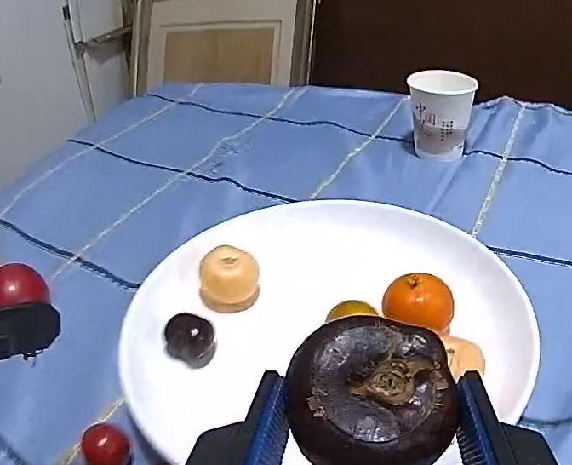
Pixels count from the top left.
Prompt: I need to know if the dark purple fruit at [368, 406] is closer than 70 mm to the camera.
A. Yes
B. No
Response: B. No

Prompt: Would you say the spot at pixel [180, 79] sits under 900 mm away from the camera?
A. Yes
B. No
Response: B. No

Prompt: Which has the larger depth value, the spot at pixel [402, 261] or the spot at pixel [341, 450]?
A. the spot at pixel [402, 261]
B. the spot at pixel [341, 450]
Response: A. the spot at pixel [402, 261]

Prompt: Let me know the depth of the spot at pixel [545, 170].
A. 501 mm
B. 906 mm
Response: A. 501 mm

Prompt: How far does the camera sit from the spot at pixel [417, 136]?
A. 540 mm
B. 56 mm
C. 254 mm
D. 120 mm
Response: A. 540 mm

